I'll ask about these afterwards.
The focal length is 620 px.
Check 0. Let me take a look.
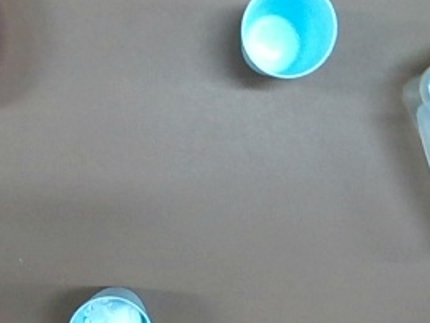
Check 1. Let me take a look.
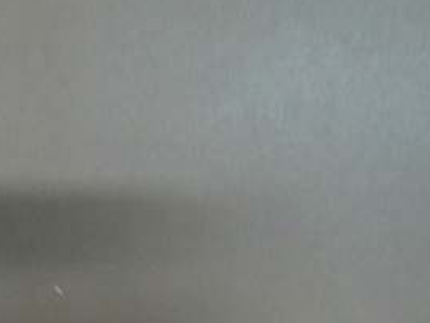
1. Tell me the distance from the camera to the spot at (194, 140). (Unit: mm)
Approximately 237 mm.
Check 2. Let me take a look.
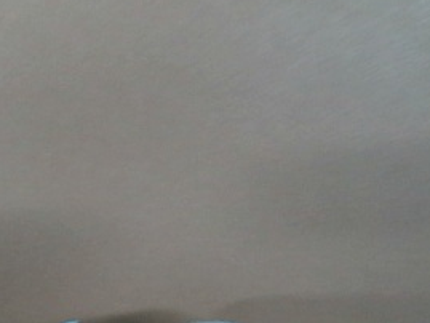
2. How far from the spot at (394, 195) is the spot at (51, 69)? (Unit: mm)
The distance is about 131 mm.
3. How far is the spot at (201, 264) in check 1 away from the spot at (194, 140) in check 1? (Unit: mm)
That's roughly 48 mm.
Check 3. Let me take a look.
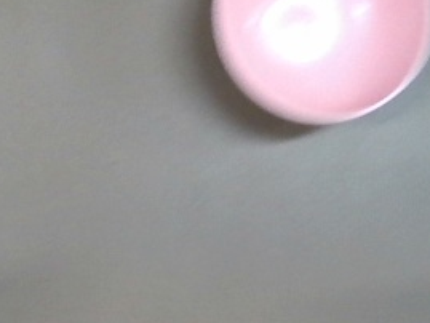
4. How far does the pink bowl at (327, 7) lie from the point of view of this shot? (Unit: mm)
Approximately 435 mm.
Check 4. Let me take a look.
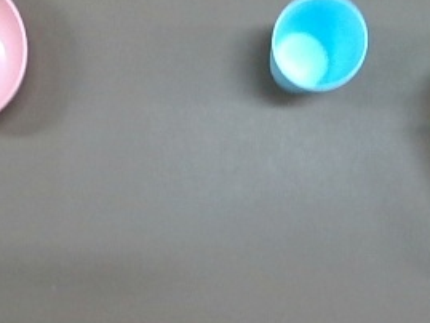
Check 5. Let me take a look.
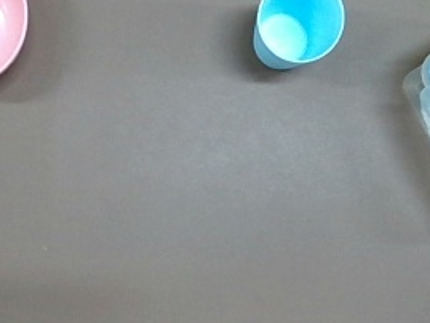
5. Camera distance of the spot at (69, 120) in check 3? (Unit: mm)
The spot at (69, 120) in check 3 sits about 421 mm away.
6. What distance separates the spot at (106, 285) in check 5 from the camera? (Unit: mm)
It's roughly 618 mm from the lens.
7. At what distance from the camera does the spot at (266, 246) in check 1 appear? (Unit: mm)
239 mm, roughly.
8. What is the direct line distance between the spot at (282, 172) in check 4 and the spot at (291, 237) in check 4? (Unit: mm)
Around 63 mm, point to point.
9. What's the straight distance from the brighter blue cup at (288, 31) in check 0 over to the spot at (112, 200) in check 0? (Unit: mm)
It comes to 226 mm.
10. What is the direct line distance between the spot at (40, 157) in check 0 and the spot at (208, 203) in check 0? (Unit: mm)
That's roughly 168 mm.
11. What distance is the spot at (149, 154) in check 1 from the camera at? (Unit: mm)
236 mm or so.
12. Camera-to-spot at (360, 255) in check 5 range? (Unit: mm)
Close to 649 mm.
